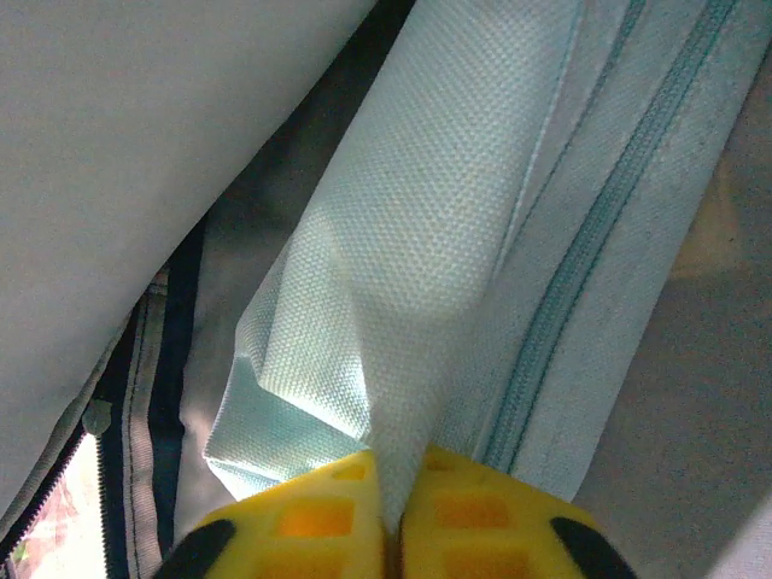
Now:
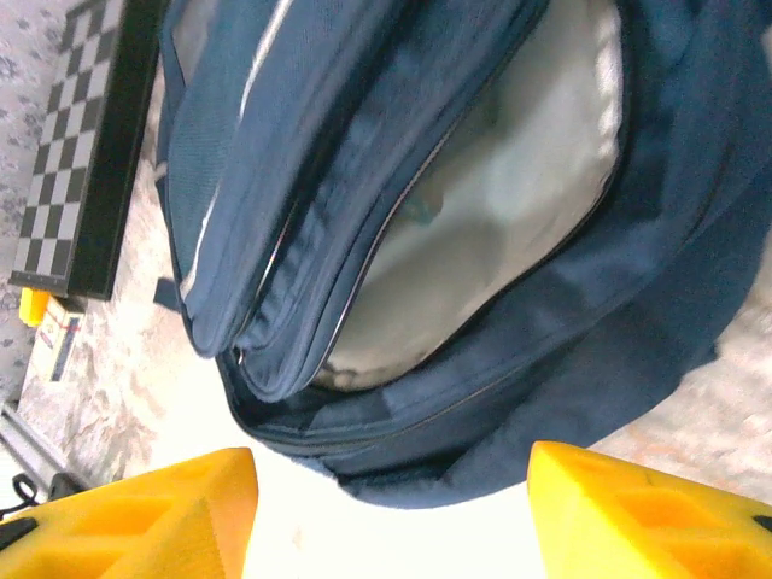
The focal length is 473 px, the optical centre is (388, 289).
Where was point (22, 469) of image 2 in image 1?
out of view
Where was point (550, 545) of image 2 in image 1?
on the gripper
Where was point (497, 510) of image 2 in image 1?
out of view
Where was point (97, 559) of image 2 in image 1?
on the gripper
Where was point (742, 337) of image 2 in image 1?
out of view
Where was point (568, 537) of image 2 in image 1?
on the gripper
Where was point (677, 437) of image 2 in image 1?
out of view
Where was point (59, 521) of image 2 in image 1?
on the gripper
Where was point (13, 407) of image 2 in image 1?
out of view
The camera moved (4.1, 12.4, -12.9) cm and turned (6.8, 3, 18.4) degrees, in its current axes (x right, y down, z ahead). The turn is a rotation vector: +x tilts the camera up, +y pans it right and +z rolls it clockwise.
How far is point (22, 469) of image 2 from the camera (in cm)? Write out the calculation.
In image 1: out of view, so can't triangulate
Depth ≈ 56.9 cm
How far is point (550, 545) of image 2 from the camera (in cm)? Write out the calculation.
In image 1: it moves with the camera, so can't triangulate
Depth ≈ 8.4 cm
